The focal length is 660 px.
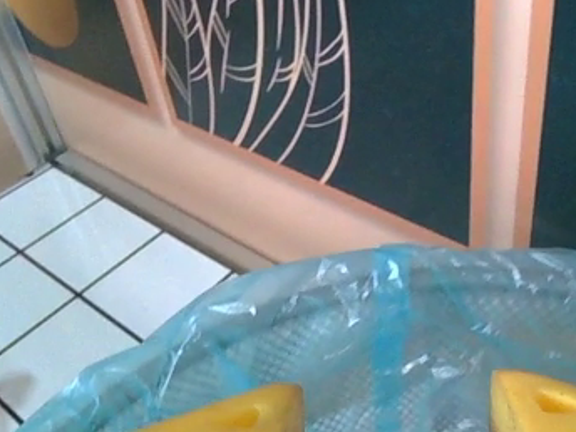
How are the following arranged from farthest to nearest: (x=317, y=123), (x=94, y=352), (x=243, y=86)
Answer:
(x=94, y=352), (x=243, y=86), (x=317, y=123)

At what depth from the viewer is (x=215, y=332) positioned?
194 mm

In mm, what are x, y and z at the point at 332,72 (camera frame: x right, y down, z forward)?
(30, -95, 436)

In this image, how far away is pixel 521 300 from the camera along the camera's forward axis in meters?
0.191

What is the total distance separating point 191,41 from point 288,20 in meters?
0.121

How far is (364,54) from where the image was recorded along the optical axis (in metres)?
0.405

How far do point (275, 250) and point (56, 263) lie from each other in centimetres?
21.2

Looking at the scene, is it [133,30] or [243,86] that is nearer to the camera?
[243,86]

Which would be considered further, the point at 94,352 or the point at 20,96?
the point at 20,96

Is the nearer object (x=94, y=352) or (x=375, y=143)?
(x=375, y=143)

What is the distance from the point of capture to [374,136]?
44.2 cm

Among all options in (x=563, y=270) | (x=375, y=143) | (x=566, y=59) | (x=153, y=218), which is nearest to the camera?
(x=563, y=270)

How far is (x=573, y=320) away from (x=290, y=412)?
0.443ft

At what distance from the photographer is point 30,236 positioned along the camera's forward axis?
0.706 metres

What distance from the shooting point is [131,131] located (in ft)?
2.303

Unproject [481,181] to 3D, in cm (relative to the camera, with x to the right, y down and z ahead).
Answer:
(11.9, -2.1, 39.7)

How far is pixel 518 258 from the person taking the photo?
0.195m

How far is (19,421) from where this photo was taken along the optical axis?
54.0 cm

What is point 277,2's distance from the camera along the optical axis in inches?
17.05

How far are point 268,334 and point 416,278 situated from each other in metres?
0.046

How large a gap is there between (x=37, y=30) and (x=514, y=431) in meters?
0.739

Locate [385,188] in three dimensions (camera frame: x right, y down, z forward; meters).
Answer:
(0.070, -0.020, 0.466)

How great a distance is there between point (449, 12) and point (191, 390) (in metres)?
0.243
